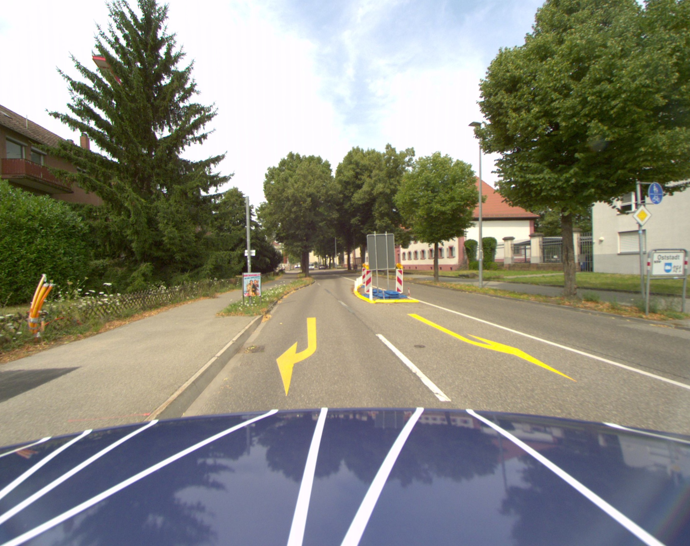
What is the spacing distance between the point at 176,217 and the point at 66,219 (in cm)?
450

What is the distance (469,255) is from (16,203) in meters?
39.6

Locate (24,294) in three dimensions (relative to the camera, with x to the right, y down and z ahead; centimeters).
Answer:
(-1196, 79, 967)

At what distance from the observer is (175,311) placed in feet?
32.4

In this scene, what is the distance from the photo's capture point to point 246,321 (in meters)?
8.05

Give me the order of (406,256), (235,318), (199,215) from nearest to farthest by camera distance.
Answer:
(235,318)
(199,215)
(406,256)

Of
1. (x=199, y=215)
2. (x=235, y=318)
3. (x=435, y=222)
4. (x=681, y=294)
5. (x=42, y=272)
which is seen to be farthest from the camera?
(x=435, y=222)

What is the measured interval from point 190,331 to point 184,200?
1165 centimetres

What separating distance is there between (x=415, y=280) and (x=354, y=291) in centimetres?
877

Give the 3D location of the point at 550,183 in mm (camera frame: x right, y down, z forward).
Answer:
(6410, -2829, 9336)

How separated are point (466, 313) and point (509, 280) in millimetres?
12894

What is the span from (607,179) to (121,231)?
66.5ft

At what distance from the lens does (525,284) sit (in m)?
17.0

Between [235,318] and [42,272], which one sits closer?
[235,318]

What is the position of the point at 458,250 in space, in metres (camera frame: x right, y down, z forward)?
(15.39, -3.15, 40.08)

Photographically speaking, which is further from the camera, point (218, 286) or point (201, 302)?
point (218, 286)

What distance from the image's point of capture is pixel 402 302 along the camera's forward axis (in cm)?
1216

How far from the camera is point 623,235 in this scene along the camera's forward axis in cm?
2045

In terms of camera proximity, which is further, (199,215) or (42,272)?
(199,215)

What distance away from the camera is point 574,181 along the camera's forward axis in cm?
914

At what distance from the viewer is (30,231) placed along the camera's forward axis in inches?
392

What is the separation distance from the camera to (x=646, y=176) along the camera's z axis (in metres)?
8.82

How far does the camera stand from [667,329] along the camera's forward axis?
23.9 ft
